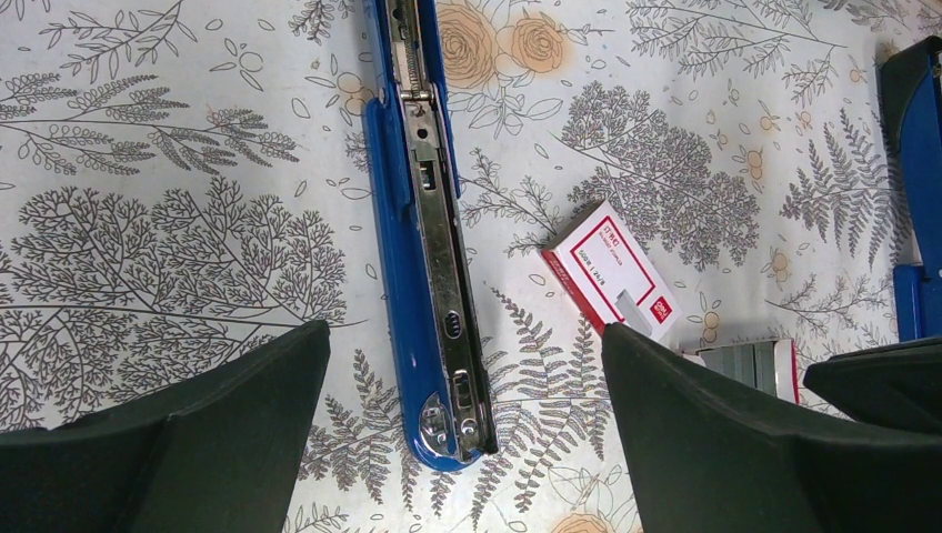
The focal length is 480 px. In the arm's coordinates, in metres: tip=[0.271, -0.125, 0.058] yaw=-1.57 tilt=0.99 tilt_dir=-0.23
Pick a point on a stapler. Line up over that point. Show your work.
Stapler: at (428, 234)
Where the gripper would land: (444, 328)
Error right in the image ≈ -0.006 m
Error up in the image ≈ 0.033 m
Image right, in the arm's axes = (cos(yaw), sin(yaw)) = (cos(-1.57), sin(-1.57)) = (0.001, -1.000)
Image up, in the arm's axes = (-sin(yaw), cos(yaw)) = (1.000, 0.001)
Move = error right × image right + error up × image up = -0.006 × (0.001, -1.000) + 0.033 × (1.000, 0.001) = (0.033, 0.006) m
New position = tip + move = (0.271, -0.125) + (0.033, 0.006) = (0.304, -0.119) m
Length of the move = √(0.033² + 0.006²) = 0.034 m
Lined up already (within 0.02 m)? 0.034 ≥ 0.02, so no
